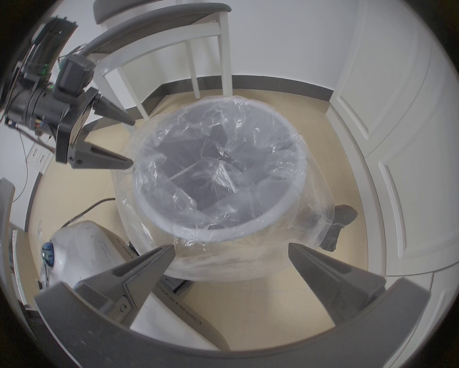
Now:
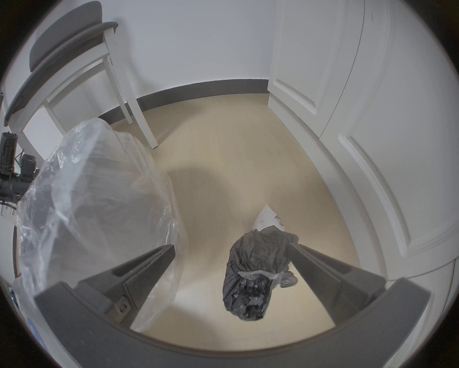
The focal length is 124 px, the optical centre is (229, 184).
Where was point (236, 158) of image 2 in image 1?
hidden
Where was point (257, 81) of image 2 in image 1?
[321, 89]
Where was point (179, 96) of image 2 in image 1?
[247, 84]
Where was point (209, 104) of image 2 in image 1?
[275, 98]
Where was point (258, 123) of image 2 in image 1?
[317, 129]
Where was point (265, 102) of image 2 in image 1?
[324, 110]
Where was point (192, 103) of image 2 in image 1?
[259, 94]
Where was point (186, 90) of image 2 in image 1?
[255, 80]
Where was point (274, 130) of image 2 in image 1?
[329, 140]
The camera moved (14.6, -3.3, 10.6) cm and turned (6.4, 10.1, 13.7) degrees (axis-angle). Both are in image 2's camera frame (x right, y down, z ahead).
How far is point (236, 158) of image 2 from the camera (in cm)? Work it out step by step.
Match in image 1: hidden, so can't triangulate
Depth ≈ 37.6 cm
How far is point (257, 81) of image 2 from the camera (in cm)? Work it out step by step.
Match in image 1: (321, 89)
Lens distortion: too large to triangulate
Depth ≈ 62.1 cm
